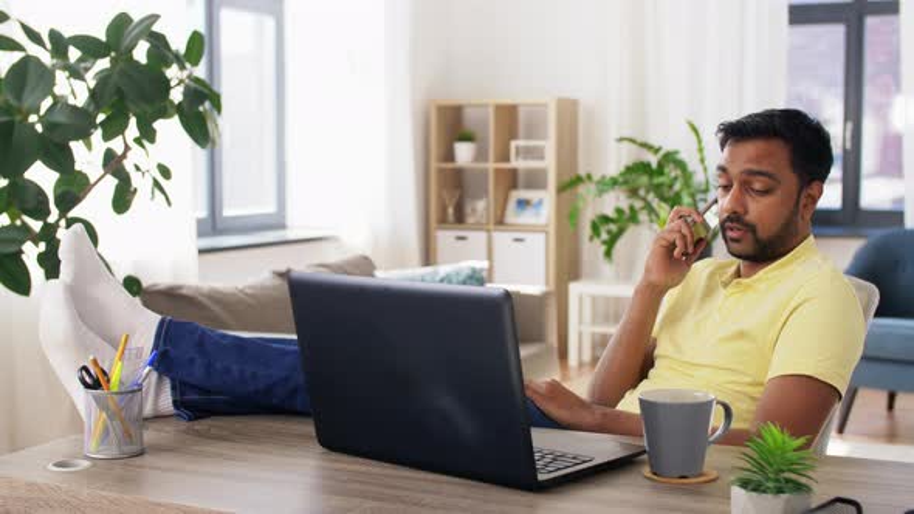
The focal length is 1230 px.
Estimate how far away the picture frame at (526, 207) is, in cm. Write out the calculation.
Opposite edges: (505, 207), (548, 207)
Physical size ≈ 23.5 cm
Size in the image = 548 - 505 = 43 px
Depth = focal length × physical size / size in the image = 1230 × 23.5 / 43 = 672.2 cm
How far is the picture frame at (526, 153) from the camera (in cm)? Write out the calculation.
Opposite edges: (509, 151), (547, 152)
Physical size ≈ 21.1 cm
Size in the image = √((547 - 509)² + (152 - 151)²) = 38 px
Depth = focal length × physical size / size in the image = 1230 × 21.1 / 38 = 683.0 cm
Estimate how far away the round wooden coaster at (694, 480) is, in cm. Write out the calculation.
Opposite edges: (643, 474), (717, 479)
Physical size ≈ 9.0 cm
Size in the image = √((717 - 643)² + (479 - 474)²) = 74 px
Depth = focal length × physical size / size in the image = 1230 × 9.0 / 74 = 149.6 cm
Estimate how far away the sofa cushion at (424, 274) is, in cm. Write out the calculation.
Opposite edges: (376, 270), (487, 276)
Physical size ≈ 39.2 cm
Size in the image = √((487 - 376)² + (276 - 270)²) = 111 px
Depth = focal length × physical size / size in the image = 1230 × 39.2 / 111 = 434.4 cm
